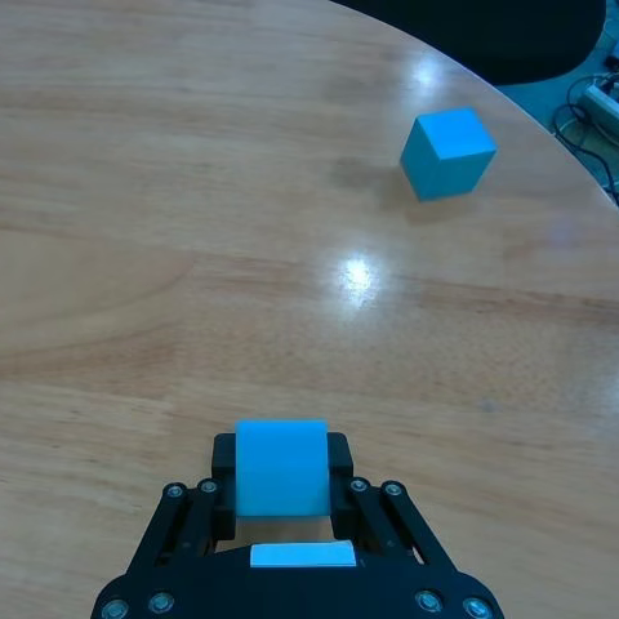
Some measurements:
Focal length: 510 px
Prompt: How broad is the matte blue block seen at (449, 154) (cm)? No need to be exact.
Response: I'd estimate 5cm.

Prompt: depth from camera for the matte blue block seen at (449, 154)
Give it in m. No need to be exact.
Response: Close to 0.24m.

